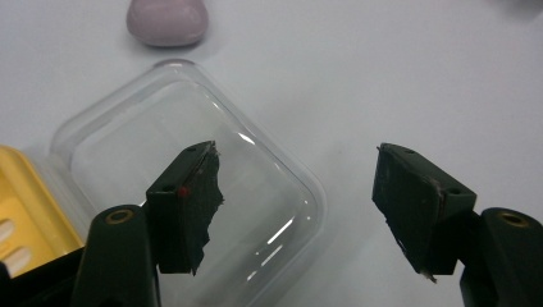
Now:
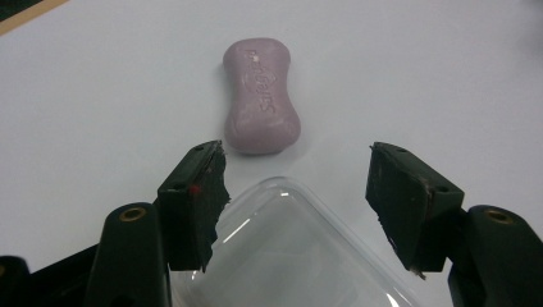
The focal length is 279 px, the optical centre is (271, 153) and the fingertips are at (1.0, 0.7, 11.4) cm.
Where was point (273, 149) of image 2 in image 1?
[178, 39]
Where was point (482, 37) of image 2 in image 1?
out of view
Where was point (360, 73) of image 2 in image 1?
out of view
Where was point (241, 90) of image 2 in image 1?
out of view
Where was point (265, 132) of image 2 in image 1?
[169, 19]
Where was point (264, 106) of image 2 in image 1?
out of view
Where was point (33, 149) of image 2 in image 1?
out of view
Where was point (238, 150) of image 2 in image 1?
[140, 38]
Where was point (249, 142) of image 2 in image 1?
[149, 27]
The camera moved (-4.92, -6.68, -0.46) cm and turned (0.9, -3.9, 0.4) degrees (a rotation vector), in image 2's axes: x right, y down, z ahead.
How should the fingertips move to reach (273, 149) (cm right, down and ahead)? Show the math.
Match in image 1: (178, 39)
Lens distortion: small
With the camera's turn undone = (178, 39) rotated by (-0.9, 3.9, -0.4) degrees = (198, 47)
Disparity in y = 47 - 149 = -102 px
Pixels from centre = 47 - 153 = -106 px
Depth = (focal length * move down - pixels from centre * move ahead) / disparity = (279 * (-6.68) - (-106) * (-0.46)) / (-102) = (-1863.72 - 48.76) / (-102) = -1912.48 / (-102) = 18.7 cm
Right of the camera = (x - centre x) * depth / focal length = (273 - 271) * 18.7 / 279 = 0.1 cm
Down from the camera = (y - centre y) * depth / focal length = (149 - 153) * 18.7 / 279 = -0.3 cm
From the fingertips = (right, down, depth) - fingertips = (0.1, -0.3, 18.7) - (1.0, 0.7, 11.4) = (-0.9, -1.0, 7.3) cm
If I closed now, would that point be between the fingertips? no
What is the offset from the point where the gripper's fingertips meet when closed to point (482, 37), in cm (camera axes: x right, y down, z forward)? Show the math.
Match in image 1: out of view, so can't triangulate
Depth by eye ~ 24.0 cm
Right of the camera ~ 18.3 cm
Down from the camera ~ -10.1 cm
From the fingertips = (right, down, depth) - fingertips = (18.3, -10.1, 24.0) - (1.0, 0.7, 11.4) = (17.3, -10.8, 12.6) cm
If I closed now, would that point be between the fingertips? no
